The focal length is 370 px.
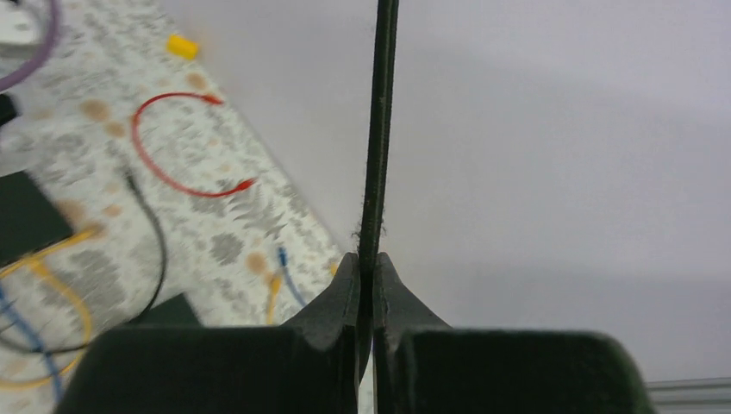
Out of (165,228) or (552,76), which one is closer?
(552,76)

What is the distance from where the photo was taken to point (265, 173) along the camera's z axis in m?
0.769

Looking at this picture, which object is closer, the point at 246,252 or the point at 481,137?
the point at 481,137

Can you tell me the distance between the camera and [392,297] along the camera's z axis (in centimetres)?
9.4

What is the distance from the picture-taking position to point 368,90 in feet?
1.985

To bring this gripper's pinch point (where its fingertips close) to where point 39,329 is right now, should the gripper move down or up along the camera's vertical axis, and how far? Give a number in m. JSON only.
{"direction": "down", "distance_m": 0.127}

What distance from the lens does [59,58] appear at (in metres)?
0.590

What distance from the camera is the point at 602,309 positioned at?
0.592 meters

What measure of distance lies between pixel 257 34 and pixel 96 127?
306 millimetres

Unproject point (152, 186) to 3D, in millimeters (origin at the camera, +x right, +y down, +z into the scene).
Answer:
(-356, -40, 608)

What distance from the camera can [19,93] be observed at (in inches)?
21.10

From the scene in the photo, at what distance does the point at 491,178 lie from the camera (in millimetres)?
577

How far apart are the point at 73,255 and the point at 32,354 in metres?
0.127

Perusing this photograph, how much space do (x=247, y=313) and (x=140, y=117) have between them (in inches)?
15.16

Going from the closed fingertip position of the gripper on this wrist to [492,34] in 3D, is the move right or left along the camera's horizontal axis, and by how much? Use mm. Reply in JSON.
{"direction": "right", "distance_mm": 162}

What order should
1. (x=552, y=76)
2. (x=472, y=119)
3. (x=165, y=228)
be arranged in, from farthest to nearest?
1. (x=165, y=228)
2. (x=472, y=119)
3. (x=552, y=76)

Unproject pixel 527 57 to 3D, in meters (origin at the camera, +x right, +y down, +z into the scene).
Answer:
(0.204, -0.198, 0.476)

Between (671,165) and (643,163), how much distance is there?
2.9 cm

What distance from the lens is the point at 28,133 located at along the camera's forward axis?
1.722ft

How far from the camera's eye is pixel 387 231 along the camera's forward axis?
0.739 m

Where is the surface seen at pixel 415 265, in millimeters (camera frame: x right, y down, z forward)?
(92, 107, 744)

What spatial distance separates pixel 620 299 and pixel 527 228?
177 mm

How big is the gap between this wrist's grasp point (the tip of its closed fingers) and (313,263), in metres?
0.630

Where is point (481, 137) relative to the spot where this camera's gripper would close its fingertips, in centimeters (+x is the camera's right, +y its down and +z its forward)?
(16.8, -12.8, 40.5)

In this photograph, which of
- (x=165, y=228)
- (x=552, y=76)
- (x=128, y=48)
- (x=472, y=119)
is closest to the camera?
(x=552, y=76)

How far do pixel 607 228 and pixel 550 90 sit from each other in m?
0.214

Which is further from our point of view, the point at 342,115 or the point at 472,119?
the point at 342,115
